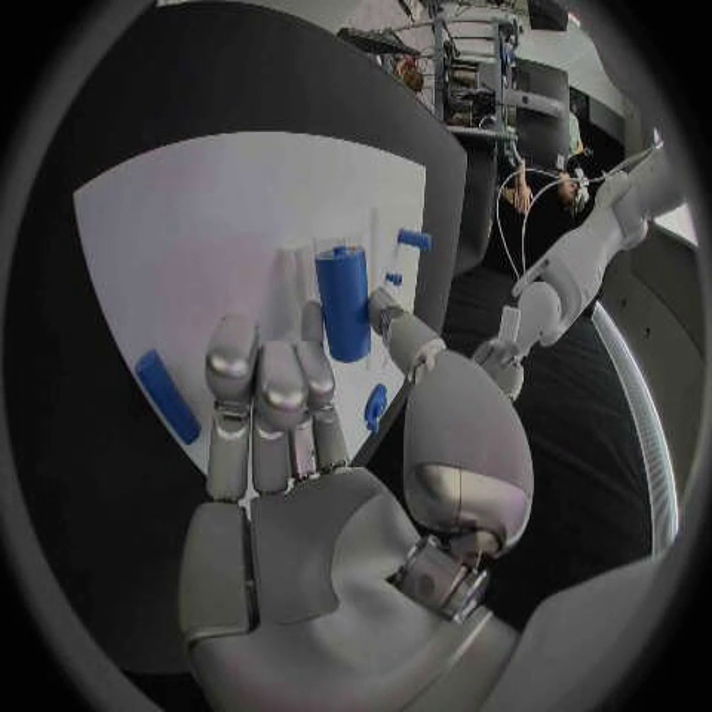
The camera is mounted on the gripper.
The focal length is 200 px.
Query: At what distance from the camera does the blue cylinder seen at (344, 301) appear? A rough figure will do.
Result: roughly 13 cm
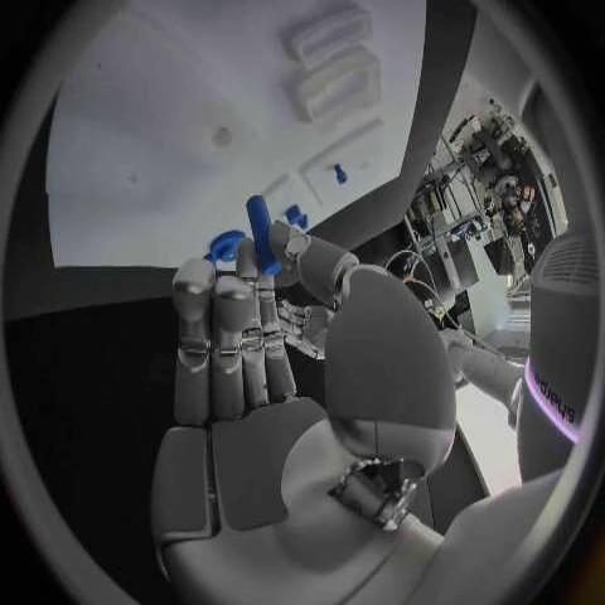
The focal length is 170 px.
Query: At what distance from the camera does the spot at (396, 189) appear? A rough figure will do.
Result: roughly 33 cm
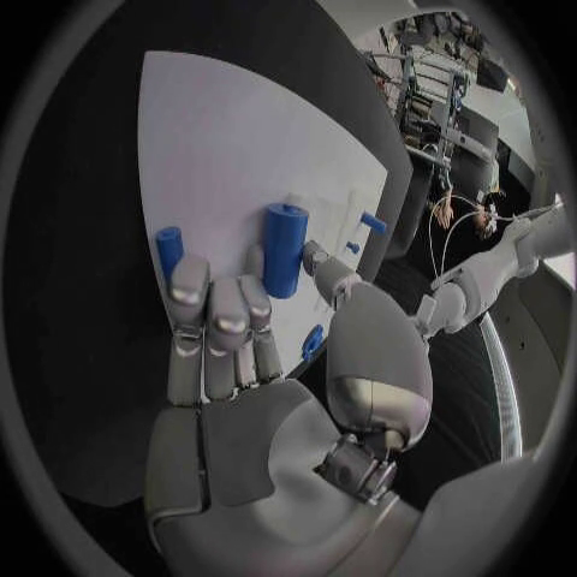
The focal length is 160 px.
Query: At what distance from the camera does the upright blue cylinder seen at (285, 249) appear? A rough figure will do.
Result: roughly 12 cm
